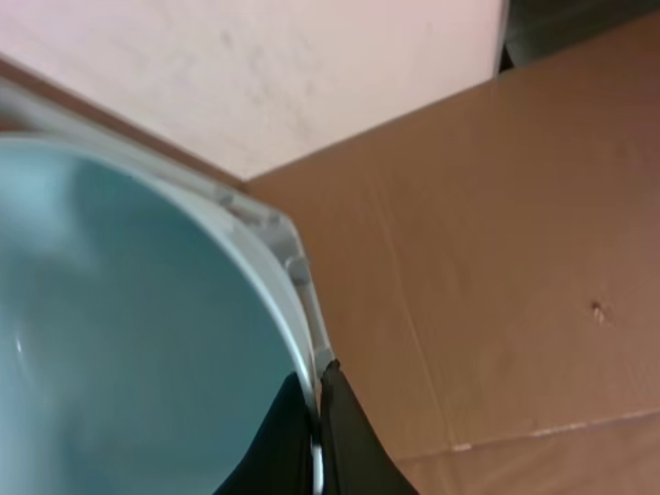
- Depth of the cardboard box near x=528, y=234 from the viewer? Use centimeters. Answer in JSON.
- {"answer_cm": 51.8}
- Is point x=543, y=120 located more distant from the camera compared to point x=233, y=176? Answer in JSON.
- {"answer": false}
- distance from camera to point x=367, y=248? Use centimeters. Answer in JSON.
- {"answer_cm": 57.7}
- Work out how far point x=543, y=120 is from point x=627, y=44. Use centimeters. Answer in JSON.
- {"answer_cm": 11.3}
